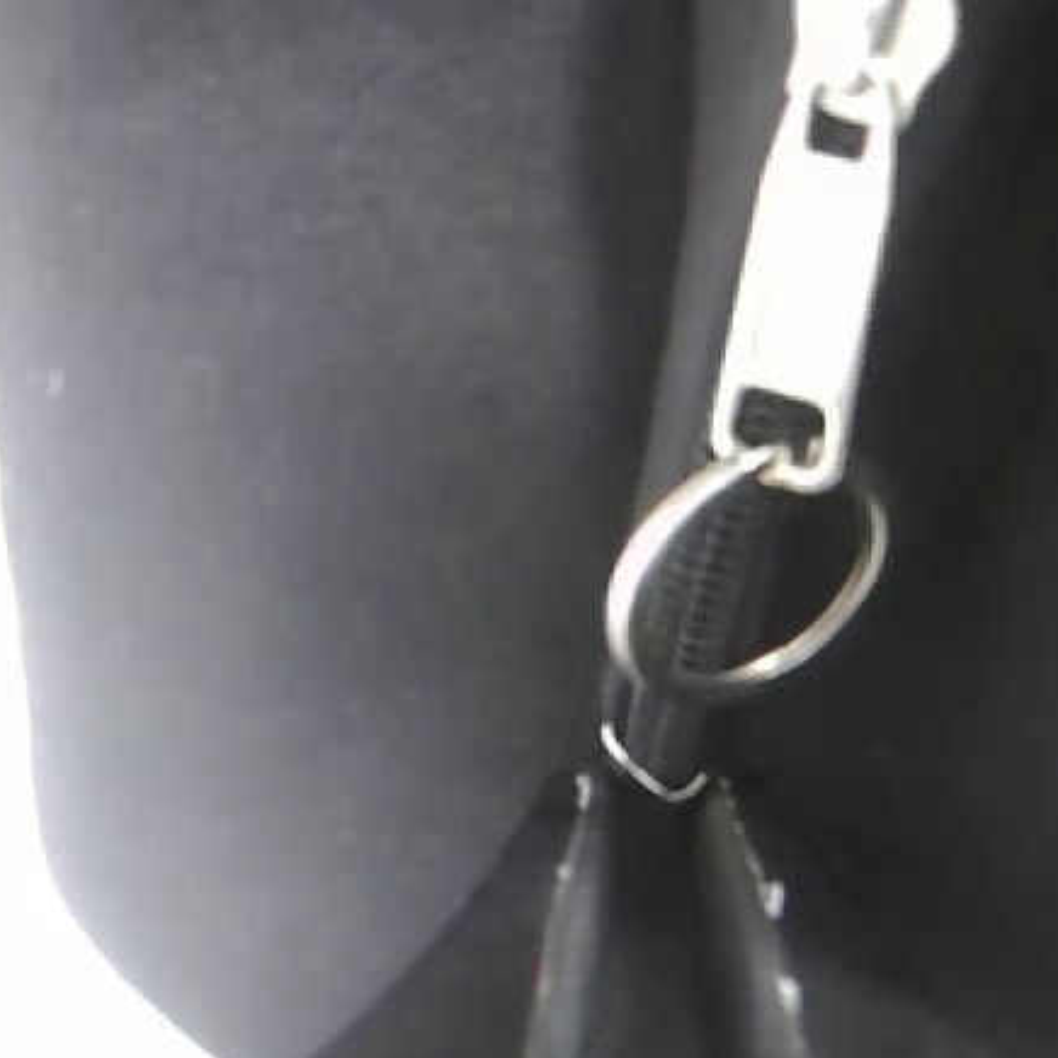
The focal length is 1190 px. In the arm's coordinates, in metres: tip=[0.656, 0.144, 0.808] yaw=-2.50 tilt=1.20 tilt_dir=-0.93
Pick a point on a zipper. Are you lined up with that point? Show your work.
Zipper: at (687, 656)
Where the gripper would land if lowered vertically: (656, 894)
Offset right in the image ≈ 0.002 m
Offset up in the image ≈ 0.009 m
Image right, in the arm's axes = (cos(yaw), sin(yaw)) = (cos(-2.50), sin(-2.50)) = (-0.801, -0.598)
Image up, in the arm's axes = (-sin(yaw), cos(yaw)) = (0.598, -0.801)
Move = offset right × image right + offset up × image up = 0.002 × (-0.801, -0.598) + 0.009 × (0.598, -0.801) = (0.004, -0.008) m
Goal = tip + move = (0.656, 0.144) + (0.004, -0.008) = (0.660, 0.136) m
Length of the move = √(0.004² + (-0.008)²) = 0.009 m
Lined up (within 0.02 m)? 0.009 < 0.02, so yes
